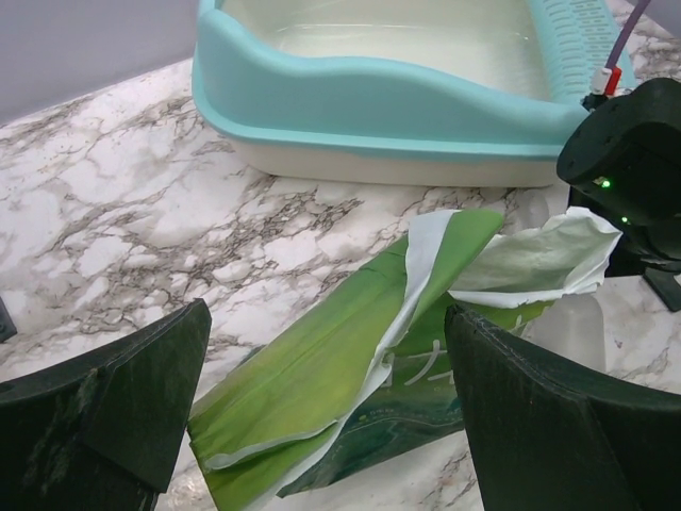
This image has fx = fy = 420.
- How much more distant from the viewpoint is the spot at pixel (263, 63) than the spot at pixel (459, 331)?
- By about 218 mm.
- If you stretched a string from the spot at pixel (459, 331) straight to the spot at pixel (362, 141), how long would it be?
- About 299 mm, straight-line.
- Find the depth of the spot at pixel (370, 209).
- Depth: 479 mm.
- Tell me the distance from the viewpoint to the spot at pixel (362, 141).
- About 399 mm from the camera.
